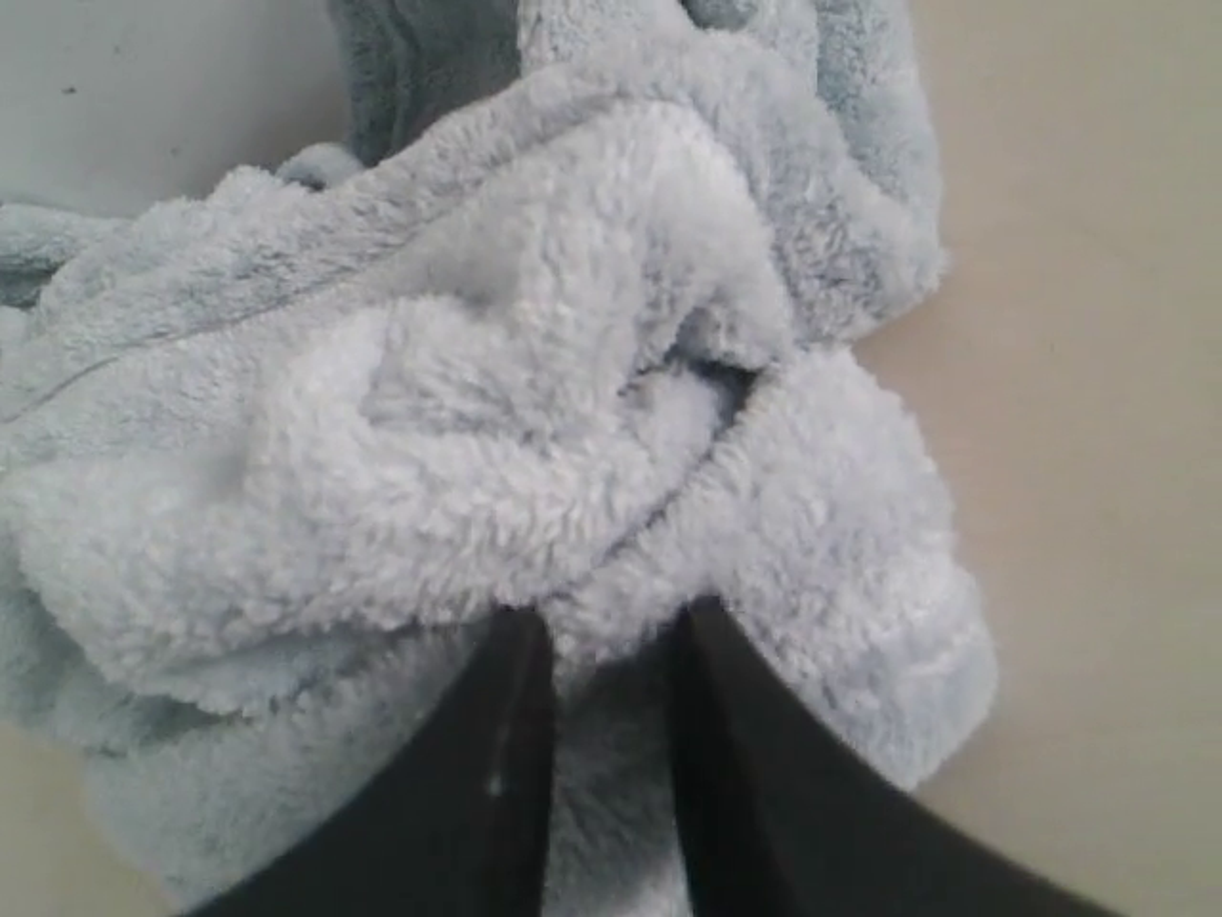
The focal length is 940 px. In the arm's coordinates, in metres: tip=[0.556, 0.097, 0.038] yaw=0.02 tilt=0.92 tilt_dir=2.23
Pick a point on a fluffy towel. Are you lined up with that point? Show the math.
Fluffy towel: pixel (518, 383)
Going straight down, the gripper lands at: (603, 670)
Gap right in the picture ~ 0.006 m, ignoring height (the point only appears left of the landing spot because of the viewpoint)
Gap up in the picture ~ 0.030 m
Picture right, in the arm's axes = (cos(yaw), sin(yaw)) = (cos(0.02), sin(0.02)) = (1.000, 0.020)
Picture up, in the arm's axes = (-sin(yaw), cos(yaw)) = (-0.020, 1.000)
Move = gap right * picture right + gap up * picture up = 0.006 * (1.000, 0.020) + 0.030 * (-0.020, 1.000) = (0.005, 0.030) m
New position = tip + move = (0.556, 0.097) + (0.005, 0.030) = (0.561, 0.127) m
Distance to move = sqrt(0.005**2 + 0.030**2) = 0.030 m
Lined up (within 0.02 m)? 0.030 >= 0.02, so no
